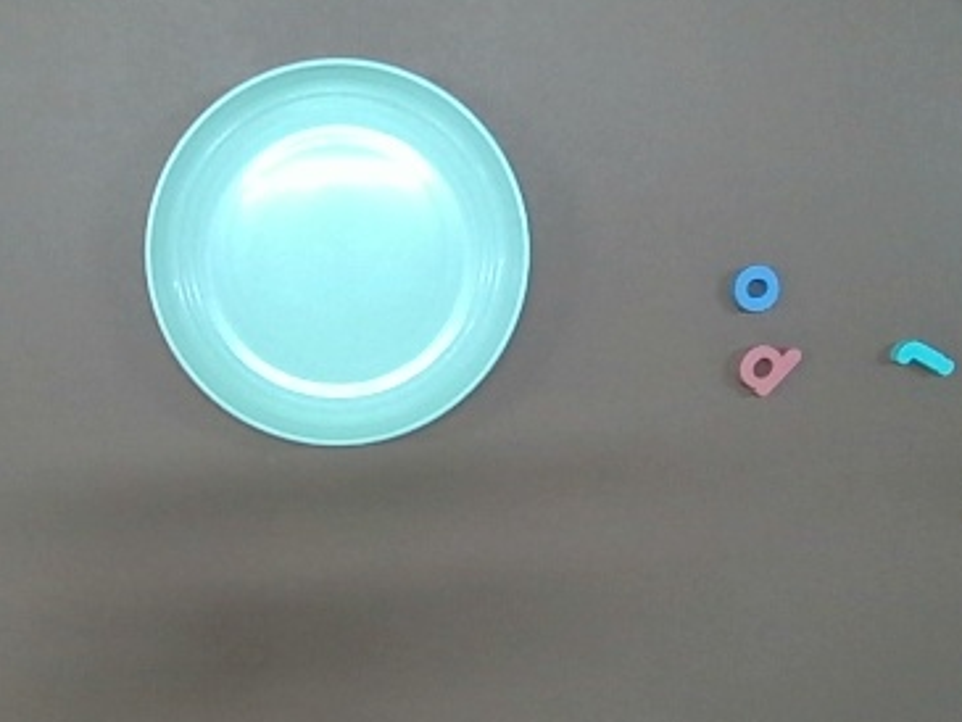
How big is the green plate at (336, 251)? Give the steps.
Real size ≈ 20.0 cm
Edge pixels: (143, 252), (531, 252)
Size in the image = 531 - 143 = 388 px
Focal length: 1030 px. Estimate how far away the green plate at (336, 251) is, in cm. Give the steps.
Distance = focal length * real size / size in the image = 1030 * 20.0 / 388 = 53.1 cm
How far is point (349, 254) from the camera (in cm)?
54.6
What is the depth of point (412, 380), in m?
0.549
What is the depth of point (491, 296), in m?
0.540
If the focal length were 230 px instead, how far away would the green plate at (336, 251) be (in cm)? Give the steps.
Distance = focal length * real size / size in the image = 230 * 20.0 / 388 = 11.9 cm
